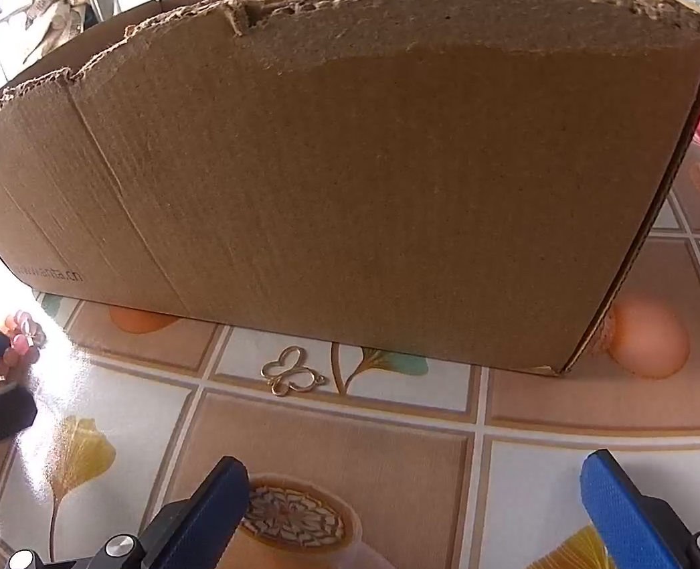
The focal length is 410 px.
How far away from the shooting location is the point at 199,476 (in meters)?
0.117

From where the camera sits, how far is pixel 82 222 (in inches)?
5.01

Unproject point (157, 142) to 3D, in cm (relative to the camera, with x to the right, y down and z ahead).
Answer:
(-4.8, -3.6, 9.0)

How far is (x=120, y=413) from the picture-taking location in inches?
5.42

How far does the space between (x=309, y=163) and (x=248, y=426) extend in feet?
0.284

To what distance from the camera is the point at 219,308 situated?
0.147m

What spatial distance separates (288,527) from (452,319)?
0.077m

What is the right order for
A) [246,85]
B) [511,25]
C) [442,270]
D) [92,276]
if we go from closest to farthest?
[511,25], [246,85], [442,270], [92,276]

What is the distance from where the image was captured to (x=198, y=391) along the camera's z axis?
0.139m

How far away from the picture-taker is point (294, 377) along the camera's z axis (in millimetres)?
137

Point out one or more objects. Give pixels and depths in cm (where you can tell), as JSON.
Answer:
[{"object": "small gold butterfly charm", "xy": [292, 371], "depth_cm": 13.9}, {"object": "beads", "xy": [25, 332]}]

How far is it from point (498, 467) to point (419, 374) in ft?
0.131

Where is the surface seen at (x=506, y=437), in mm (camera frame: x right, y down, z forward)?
(47, 46, 111)

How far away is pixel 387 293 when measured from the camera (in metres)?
0.113

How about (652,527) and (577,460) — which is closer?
(652,527)

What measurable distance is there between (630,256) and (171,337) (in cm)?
16.1

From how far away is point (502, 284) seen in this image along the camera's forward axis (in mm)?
97

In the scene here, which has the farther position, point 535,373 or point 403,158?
point 535,373
